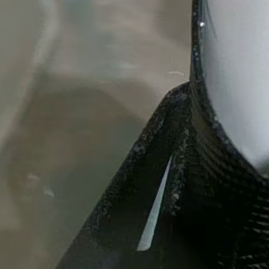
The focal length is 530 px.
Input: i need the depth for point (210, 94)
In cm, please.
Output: ~7.4 cm
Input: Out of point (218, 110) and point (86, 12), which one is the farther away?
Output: point (86, 12)
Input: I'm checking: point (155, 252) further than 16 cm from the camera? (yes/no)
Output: no
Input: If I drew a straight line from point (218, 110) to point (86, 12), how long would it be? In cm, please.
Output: ~33.4 cm
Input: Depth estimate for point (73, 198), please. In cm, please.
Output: ~32.9 cm
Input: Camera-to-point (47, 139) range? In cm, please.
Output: ~34.5 cm
